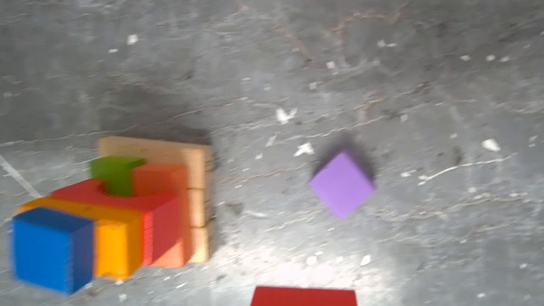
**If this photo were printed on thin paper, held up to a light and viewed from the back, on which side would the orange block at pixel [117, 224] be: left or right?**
Right.

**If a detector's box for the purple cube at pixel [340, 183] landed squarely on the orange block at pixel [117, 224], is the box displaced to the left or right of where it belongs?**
Left.

